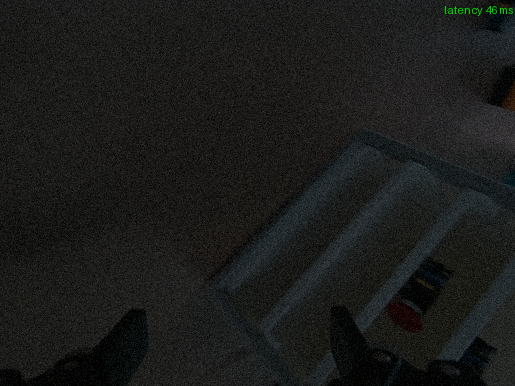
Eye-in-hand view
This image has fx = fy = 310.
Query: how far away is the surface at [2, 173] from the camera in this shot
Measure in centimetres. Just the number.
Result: 18.4
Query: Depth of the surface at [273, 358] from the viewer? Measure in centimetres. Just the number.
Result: 29.7
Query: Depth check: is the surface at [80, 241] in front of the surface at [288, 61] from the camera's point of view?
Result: Yes.
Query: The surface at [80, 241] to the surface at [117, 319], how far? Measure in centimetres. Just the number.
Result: 11.0
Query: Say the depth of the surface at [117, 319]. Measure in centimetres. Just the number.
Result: 30.6
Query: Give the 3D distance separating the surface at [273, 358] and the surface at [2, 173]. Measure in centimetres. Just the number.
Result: 26.2
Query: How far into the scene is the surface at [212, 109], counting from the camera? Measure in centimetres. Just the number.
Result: 25.4
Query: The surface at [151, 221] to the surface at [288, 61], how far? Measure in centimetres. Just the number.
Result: 18.7
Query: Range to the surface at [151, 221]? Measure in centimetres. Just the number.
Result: 27.2
